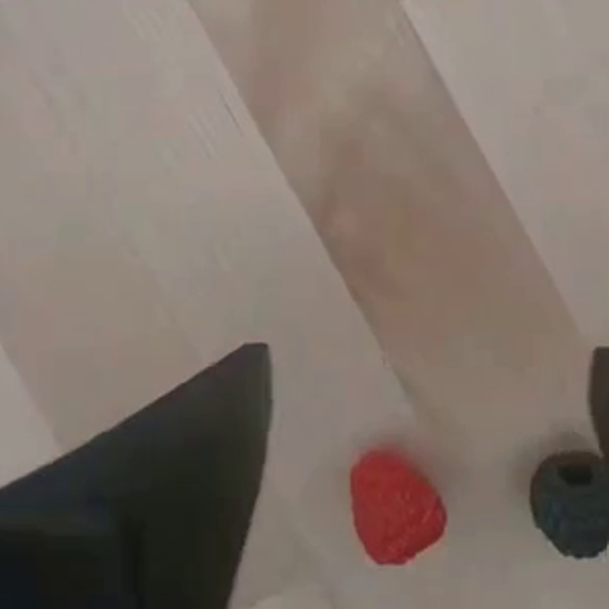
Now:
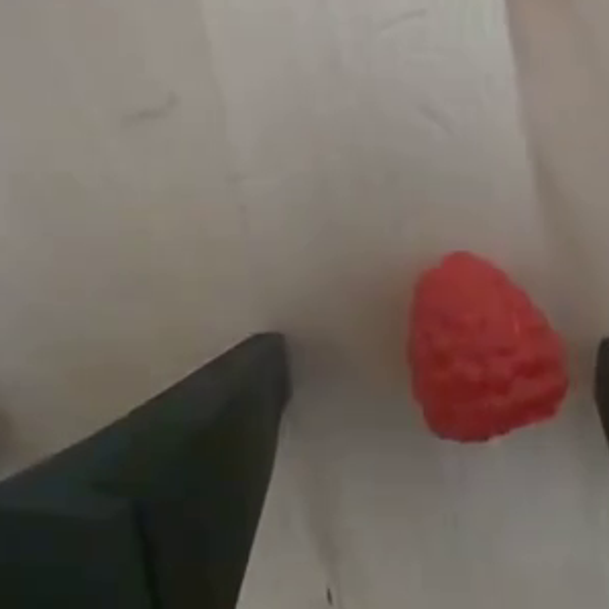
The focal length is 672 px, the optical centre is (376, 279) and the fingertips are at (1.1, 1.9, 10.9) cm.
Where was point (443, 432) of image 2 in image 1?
[379, 560]
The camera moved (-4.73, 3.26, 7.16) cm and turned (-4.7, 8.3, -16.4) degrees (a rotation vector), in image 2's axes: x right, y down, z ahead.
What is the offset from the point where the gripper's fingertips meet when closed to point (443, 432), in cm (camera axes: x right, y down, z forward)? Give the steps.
Match in image 1: (379, 560)
Lens distortion: small
Corrected for the turn = (379, 560) rotated by (4.7, -8.3, 16.4) degrees = (212, 478)
Parallax in x = 212 - 443 = -231 px
Pixels from centre = 212 - 376 = -164 px
Depth = (focal length * move right - pixels from centre * move ahead) / parallax = (672 * (-4.73) - (-164) * 7.16) / (-231) = (-3178.56 - (-1174.24)) / (-231) = -2004.32 / (-231) = 8.7 cm
Right of the camera = (x - centre x) * depth / focal length = (443 - 376) * 8.7 / 672 = 0.9 cm
Down from the camera = (y - centre y) * depth / focal length = (432 - 279) * 8.7 / 672 = 2.0 cm
From the fingertips = (right, down, depth) - fingertips = (0.9, 2.0, 8.7) - (1.1, 1.9, 10.9) = (-0.2, 0.1, -2.2) cm
Between the fingers? yes
